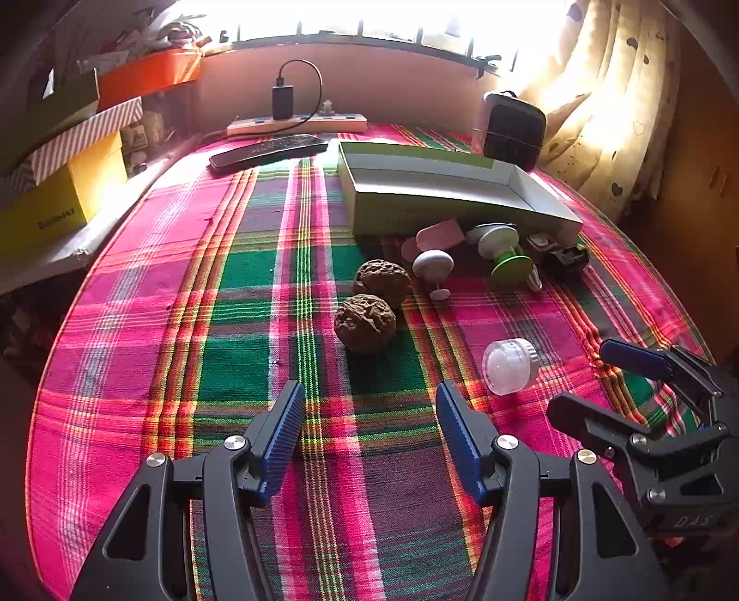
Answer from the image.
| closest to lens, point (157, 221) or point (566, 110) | point (157, 221) |
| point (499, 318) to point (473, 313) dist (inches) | 0.8 |
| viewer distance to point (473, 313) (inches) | 6.7 |
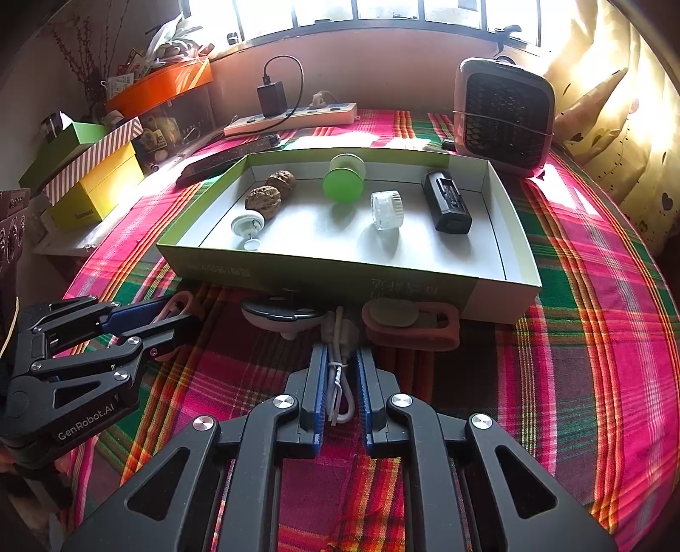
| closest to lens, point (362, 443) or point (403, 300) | point (362, 443) |
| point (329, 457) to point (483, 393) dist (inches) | 3.2 |
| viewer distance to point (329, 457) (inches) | 3.9 |
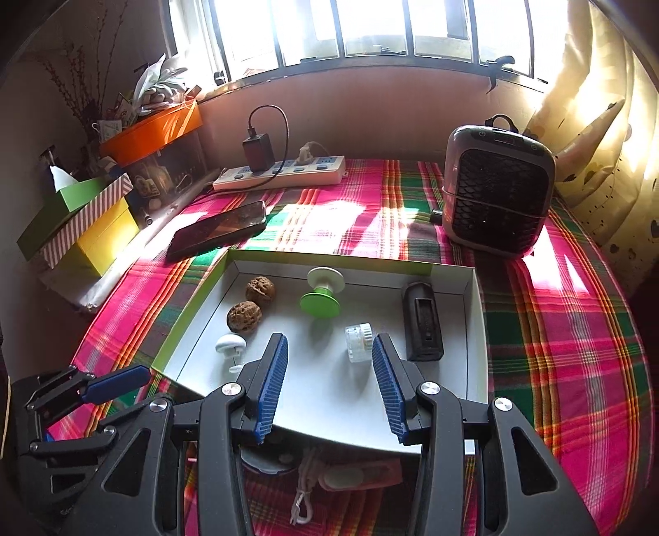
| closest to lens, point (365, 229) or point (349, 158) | point (365, 229) |
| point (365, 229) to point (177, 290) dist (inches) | 9.7 |
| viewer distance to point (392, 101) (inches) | 16.1 |
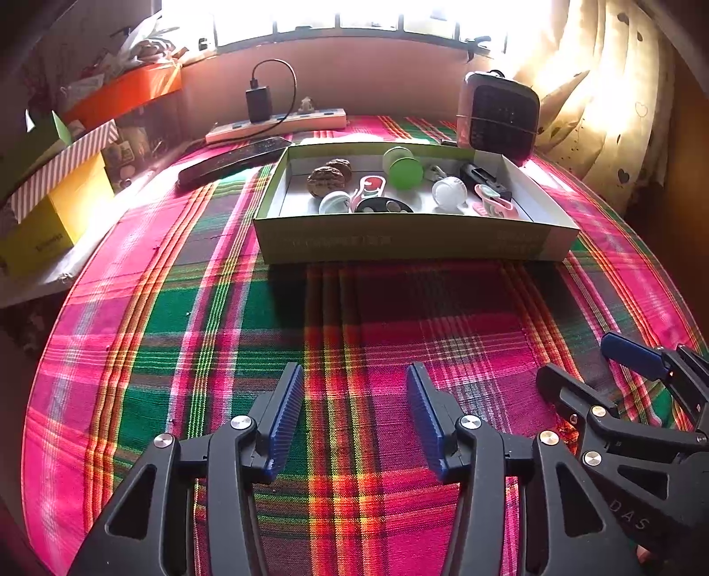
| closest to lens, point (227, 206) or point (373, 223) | point (373, 223) |
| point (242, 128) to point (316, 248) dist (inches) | 15.0 |
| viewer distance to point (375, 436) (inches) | 4.3 |
